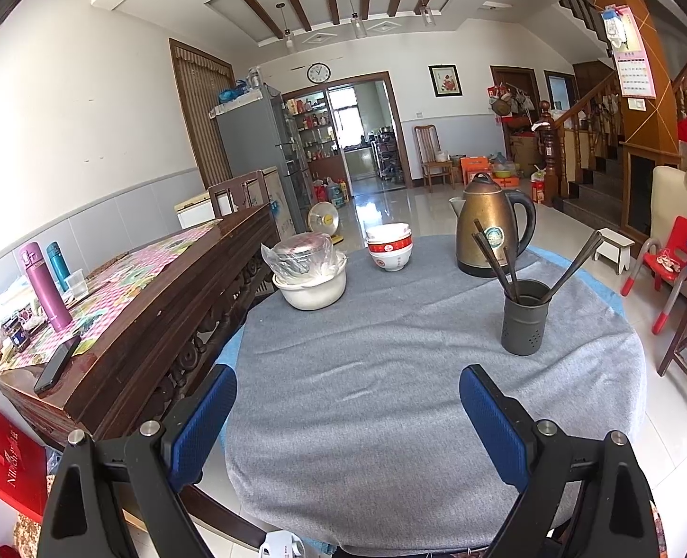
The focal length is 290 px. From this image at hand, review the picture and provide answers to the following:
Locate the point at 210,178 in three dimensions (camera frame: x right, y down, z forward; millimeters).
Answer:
(-1272, -968, 2462)

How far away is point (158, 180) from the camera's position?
1.71m

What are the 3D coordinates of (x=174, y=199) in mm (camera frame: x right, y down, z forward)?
(-1290, -613, 1896)

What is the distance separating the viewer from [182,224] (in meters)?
1.76

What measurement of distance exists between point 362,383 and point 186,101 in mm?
2891

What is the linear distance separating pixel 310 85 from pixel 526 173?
3.74 metres

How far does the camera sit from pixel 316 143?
435.3 cm

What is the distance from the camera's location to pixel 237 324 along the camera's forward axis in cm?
71.8

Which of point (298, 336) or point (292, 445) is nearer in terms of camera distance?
point (292, 445)

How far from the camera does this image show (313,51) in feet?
11.71

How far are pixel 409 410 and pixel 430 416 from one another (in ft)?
0.11

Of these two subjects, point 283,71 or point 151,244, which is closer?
point 151,244

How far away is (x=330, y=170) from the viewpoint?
445.1cm

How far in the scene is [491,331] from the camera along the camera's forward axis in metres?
0.47

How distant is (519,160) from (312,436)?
512.5cm

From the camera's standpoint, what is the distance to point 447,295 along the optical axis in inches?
23.70

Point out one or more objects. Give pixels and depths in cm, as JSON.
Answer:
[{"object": "plastic-covered white pot", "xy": [311, 272], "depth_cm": 62.6}, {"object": "dark wooden sideboard", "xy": [157, 312], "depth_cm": 43.7}, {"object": "dark grey perforated utensil holder", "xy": [524, 317], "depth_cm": 36.6}, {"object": "bronze kettle", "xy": [489, 225], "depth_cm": 57.8}]

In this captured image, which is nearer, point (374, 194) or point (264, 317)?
point (264, 317)
